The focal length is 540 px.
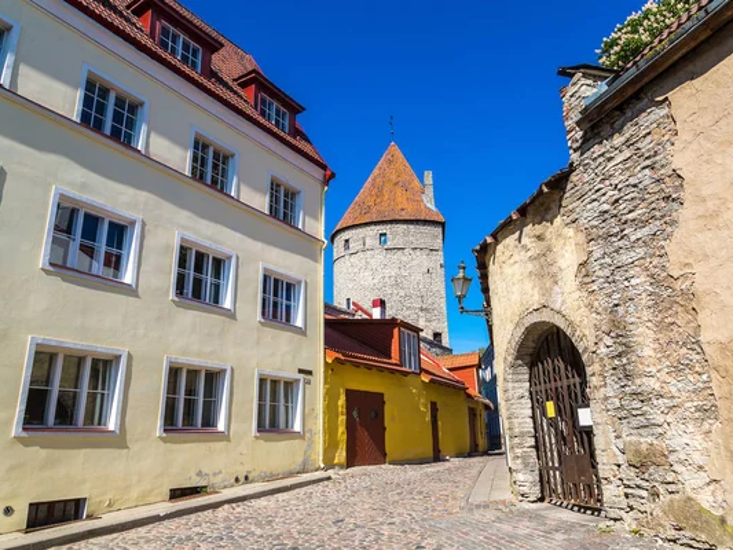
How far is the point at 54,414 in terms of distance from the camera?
815cm

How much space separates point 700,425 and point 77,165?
977cm

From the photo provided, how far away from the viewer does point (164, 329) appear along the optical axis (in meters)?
10.1

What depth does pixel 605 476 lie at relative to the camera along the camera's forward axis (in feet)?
21.9

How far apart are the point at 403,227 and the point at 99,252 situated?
96.5ft

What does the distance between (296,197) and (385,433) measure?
25.3 feet

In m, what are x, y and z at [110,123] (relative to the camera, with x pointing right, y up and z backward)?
(-4.76, 2.83, -10.10)

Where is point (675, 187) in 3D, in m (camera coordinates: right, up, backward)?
(3.50, 0.99, -6.09)

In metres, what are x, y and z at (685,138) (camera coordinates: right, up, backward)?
(3.58, 1.54, -6.03)

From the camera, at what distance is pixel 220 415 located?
11.0 m

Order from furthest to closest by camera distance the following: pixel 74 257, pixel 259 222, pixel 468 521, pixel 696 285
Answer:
1. pixel 259 222
2. pixel 74 257
3. pixel 468 521
4. pixel 696 285

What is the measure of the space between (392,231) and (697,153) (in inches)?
1262

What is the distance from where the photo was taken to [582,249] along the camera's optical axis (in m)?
7.27

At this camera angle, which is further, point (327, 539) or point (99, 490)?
point (99, 490)

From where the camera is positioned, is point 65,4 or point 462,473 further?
point 462,473

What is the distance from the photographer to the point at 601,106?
7.10m

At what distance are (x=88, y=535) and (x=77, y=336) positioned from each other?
300 centimetres

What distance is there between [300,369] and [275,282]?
87.2 inches

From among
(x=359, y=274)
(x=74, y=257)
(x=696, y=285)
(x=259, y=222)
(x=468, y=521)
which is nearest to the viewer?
(x=696, y=285)

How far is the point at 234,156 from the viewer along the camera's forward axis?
41.8 feet

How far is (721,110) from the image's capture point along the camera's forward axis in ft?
18.7

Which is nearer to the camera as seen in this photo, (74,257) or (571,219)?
(571,219)

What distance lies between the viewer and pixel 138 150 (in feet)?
33.8
